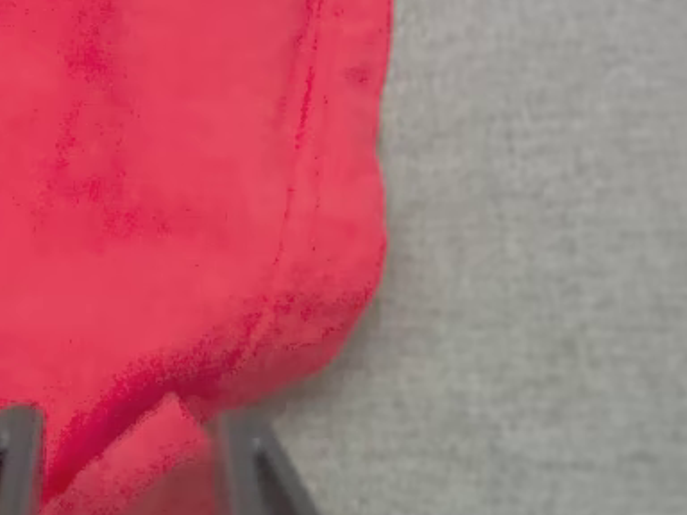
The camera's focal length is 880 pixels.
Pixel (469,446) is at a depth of 5.4in.
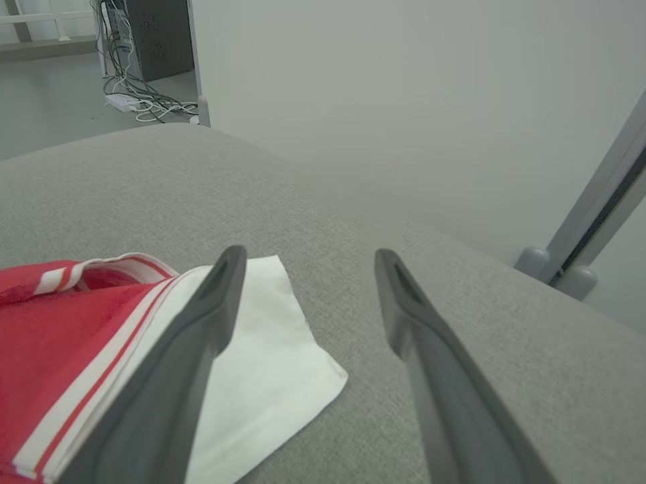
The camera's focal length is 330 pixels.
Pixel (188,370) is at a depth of 2.6in.
